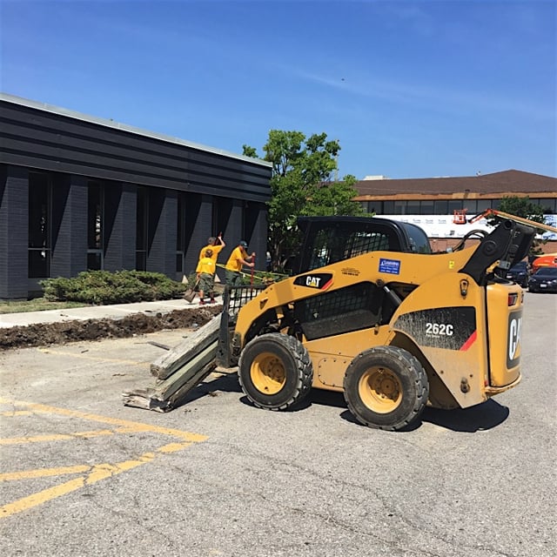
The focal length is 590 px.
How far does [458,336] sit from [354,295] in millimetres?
1241

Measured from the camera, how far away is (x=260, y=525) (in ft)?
12.5

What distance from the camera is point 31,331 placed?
1062cm

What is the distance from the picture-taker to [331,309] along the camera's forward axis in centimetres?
665

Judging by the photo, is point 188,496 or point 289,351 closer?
point 188,496

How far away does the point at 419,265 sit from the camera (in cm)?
600

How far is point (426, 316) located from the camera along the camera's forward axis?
5.86 metres

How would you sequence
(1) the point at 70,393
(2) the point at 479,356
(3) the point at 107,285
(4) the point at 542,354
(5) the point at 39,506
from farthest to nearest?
1. (3) the point at 107,285
2. (4) the point at 542,354
3. (1) the point at 70,393
4. (2) the point at 479,356
5. (5) the point at 39,506

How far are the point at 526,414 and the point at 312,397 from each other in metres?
2.51

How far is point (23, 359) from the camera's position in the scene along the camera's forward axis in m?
9.12

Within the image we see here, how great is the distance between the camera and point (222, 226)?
79.6 ft

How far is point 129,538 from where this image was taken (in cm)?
359

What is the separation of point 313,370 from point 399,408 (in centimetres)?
122

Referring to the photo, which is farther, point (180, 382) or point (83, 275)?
point (83, 275)

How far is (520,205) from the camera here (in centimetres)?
4850

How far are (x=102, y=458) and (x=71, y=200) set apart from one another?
12.9m

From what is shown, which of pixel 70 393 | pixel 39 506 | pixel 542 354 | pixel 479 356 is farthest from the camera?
pixel 542 354

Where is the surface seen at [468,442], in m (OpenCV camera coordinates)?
(1.84, 1.59, 5.75)

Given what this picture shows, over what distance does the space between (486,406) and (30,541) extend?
17.7ft

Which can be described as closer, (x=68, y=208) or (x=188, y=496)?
(x=188, y=496)

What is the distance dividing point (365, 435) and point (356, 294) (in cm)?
151

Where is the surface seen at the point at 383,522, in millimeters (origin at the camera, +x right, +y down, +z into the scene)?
(696, 1620, 3932)

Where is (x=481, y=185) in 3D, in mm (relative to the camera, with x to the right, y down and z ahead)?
(20434, -9320, 59562)
